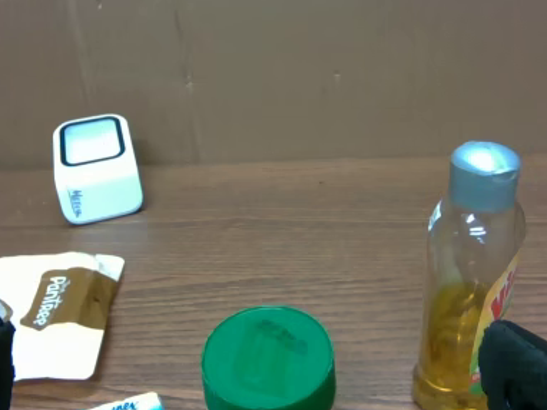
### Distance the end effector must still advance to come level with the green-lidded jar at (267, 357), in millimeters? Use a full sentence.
The approach depth from the fingertips to the green-lidded jar at (267, 357) is about 95 millimeters.

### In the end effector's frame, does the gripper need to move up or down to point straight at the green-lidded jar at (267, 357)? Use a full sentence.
To aim directly at the green-lidded jar at (267, 357), the end effector must shift, in its own frame, down.

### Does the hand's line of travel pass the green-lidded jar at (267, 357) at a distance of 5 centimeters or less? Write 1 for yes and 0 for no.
0

